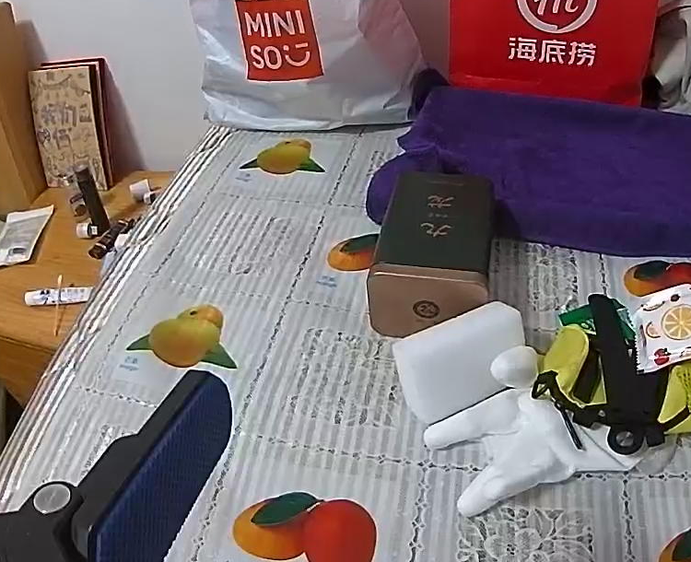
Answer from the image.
How far is the purple towel seen at (570, 164) from me, looking through this camera? Reply in plain English.
Answer: Somewhere near 536 mm.
How much distance separates the camera from the fruit-printed tablecloth seen at (258, 239)? Reply in plain English.
Answer: 498 mm.
In this image, which is closer: the wooden nightstand seen at (36, 284) or the white foam block seen at (461, 358)? Reply in plain English.
Answer: The white foam block is closest.
Tell me how far into the scene the dark box seen at (433, 246) sits, measured from the camera. Reply in plain English.
Answer: Estimated at 381 mm.
Tell me the distance from the viewpoint to the fruit-patterned packet seen at (677, 326). Reply in plain English.
Answer: Somewhere near 319 mm.
Tell me if pixel (506, 78) is beyond 300 mm from the camera. Write 1 for yes and 0 for no.
Answer: 1
How much is the distance from the fruit-printed tablecloth seen at (258, 239) to the wooden nightstand seen at (36, 284)? Reply in plain English.
Answer: Straight line: 442 mm.
